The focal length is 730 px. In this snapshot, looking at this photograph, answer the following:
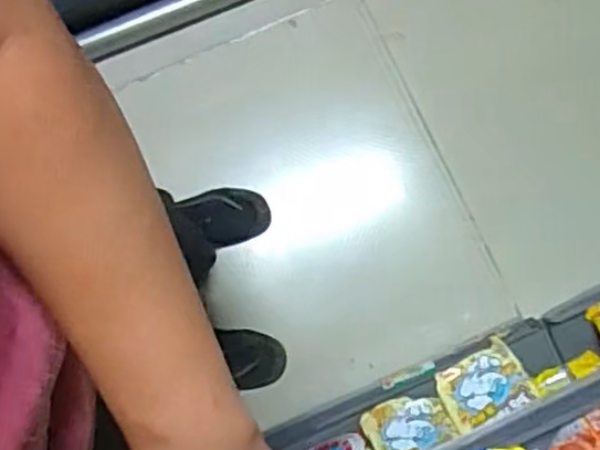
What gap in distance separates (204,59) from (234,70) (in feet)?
0.21

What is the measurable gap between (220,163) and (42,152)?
4.047ft

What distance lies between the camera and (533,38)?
1451 millimetres

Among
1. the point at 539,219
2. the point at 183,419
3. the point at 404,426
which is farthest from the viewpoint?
the point at 539,219

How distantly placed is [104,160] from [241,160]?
48.15 inches

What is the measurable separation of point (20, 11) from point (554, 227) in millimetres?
1501

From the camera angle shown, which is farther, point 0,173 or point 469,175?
point 469,175

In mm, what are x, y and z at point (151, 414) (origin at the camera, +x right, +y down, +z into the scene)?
(-64, 82, 326)

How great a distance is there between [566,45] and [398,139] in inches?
15.78

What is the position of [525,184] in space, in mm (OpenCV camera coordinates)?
(508, -93, 1611)

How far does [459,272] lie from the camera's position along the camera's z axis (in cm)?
141.1

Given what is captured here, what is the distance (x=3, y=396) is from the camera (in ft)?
1.04

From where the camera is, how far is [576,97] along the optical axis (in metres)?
1.51

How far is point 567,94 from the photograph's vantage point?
4.963 ft

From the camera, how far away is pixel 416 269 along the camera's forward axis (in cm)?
143.9

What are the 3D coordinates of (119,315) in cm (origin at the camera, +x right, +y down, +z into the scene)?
(-7.6, 3.8, 31.6)

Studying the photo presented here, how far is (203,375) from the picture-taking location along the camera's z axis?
338 mm

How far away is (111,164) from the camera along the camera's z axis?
0.30 m

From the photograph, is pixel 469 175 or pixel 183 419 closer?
pixel 183 419

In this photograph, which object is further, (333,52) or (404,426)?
(333,52)

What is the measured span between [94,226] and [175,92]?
122.1 cm

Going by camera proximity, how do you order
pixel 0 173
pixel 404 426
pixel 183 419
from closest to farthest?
pixel 0 173, pixel 183 419, pixel 404 426

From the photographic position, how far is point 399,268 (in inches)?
57.02
